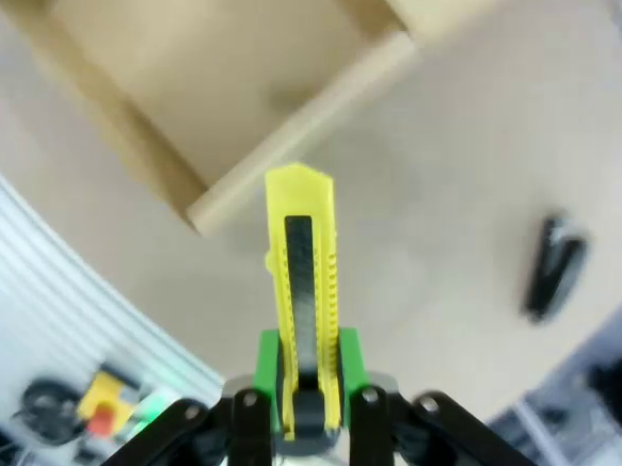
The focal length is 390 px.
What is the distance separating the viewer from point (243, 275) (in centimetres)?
34.1

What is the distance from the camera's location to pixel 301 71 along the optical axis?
0.28 m

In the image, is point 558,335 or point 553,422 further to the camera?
point 553,422

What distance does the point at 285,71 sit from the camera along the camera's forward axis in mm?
279

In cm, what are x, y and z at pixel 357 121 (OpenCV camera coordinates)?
(3.8, -9.0, 30.2)

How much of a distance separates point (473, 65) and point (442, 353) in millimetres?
305

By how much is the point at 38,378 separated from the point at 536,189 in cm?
76.9

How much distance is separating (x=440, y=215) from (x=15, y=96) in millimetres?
397

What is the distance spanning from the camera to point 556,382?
1883mm

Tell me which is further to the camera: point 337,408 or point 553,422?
point 553,422

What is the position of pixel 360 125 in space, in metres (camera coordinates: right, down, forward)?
(0.040, -0.087, 0.303)

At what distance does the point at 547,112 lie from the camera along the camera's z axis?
1.038 feet

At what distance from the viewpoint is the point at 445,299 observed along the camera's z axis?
381 mm

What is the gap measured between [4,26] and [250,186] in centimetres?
27.5

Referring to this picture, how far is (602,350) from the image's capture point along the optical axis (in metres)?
1.83

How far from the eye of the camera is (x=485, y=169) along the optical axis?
331mm

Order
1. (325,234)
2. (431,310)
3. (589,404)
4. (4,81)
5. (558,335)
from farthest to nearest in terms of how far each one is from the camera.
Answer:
(589,404), (558,335), (431,310), (4,81), (325,234)

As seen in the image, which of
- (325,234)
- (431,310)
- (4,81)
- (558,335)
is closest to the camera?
(325,234)

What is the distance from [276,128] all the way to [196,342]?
218 mm

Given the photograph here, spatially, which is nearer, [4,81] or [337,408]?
[337,408]

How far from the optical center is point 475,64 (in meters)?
0.29

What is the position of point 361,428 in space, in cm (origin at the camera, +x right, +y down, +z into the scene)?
(1.3, 5.0, 9.0)
